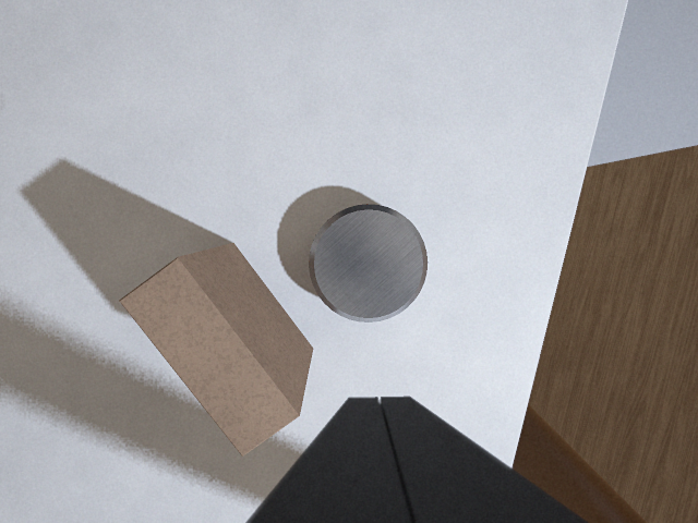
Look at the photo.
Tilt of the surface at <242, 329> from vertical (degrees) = 0
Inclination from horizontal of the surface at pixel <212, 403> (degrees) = 0
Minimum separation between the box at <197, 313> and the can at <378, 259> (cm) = 3
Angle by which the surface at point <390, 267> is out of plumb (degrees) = 90
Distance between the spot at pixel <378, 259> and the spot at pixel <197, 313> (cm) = 14
